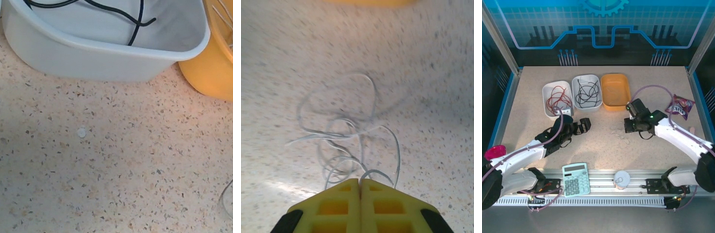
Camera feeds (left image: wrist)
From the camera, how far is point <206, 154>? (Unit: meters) ~0.273 meters
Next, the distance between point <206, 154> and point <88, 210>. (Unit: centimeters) ~13.0 centimeters
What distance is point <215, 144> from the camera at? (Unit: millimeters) ~283 millimeters
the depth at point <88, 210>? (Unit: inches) ~8.1 inches
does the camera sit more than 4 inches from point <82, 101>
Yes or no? yes
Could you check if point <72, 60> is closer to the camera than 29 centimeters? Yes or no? yes
